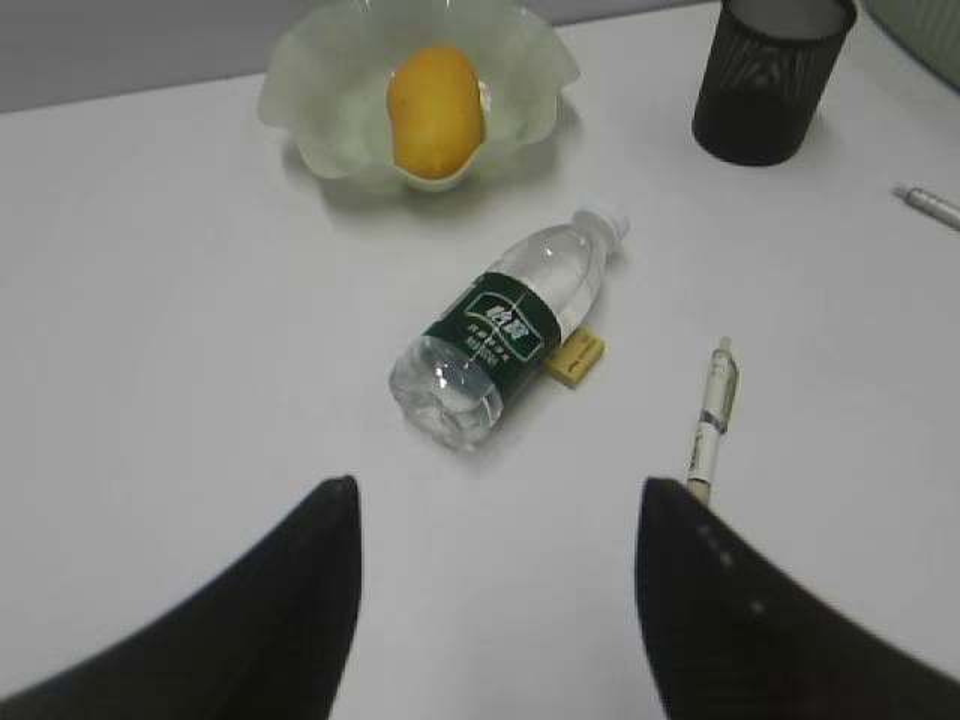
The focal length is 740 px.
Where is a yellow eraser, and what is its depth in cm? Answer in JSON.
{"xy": [572, 360], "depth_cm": 40.8}
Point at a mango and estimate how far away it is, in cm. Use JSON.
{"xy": [435, 105], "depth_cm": 48.0}
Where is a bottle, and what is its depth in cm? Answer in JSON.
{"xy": [474, 359], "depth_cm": 35.8}
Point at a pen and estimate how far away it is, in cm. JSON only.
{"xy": [722, 378], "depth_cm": 40.2}
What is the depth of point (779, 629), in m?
0.075
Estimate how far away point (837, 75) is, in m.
0.571
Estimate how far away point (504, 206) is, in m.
0.497
